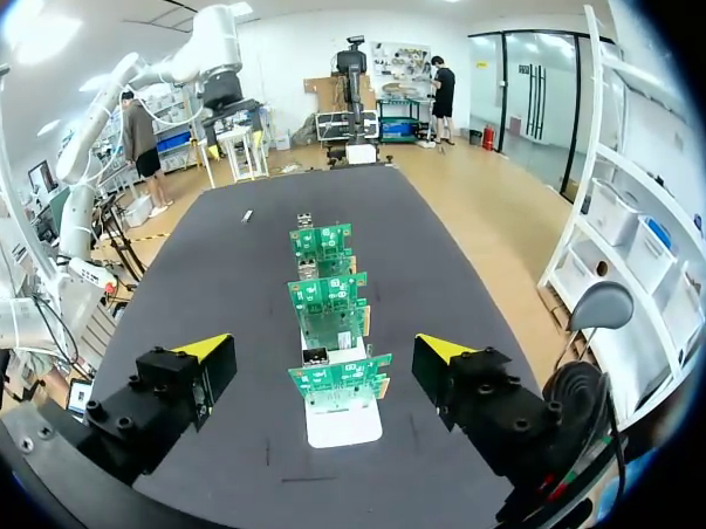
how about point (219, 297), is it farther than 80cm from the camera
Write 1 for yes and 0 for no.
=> 0
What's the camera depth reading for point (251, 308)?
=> 36cm
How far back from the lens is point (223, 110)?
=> 38cm
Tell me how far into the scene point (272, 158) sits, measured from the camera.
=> 305cm
